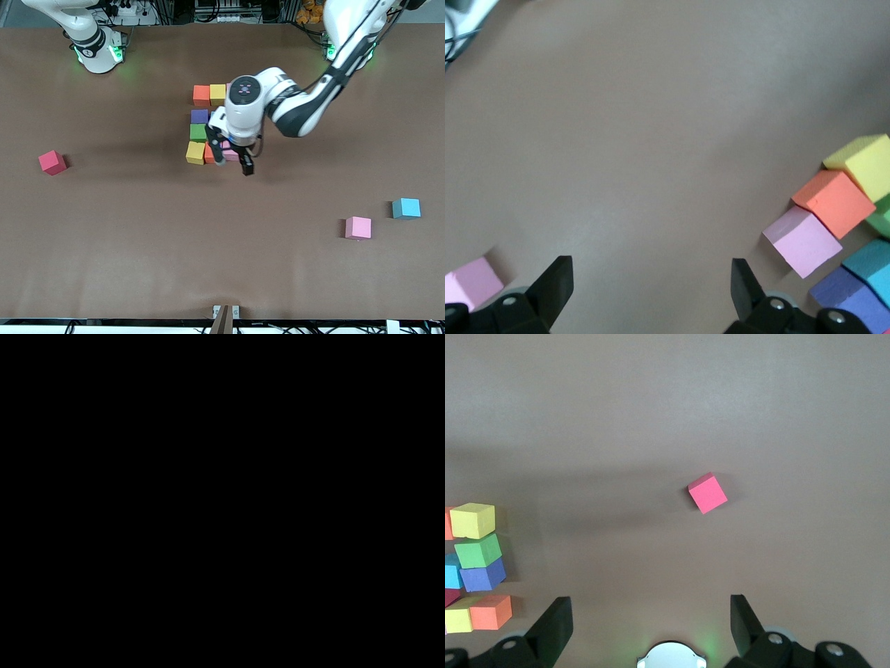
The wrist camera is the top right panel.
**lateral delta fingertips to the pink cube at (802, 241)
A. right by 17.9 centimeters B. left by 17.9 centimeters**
A. right by 17.9 centimeters

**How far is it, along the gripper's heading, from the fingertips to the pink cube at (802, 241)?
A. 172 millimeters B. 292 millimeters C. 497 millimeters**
A. 172 millimeters

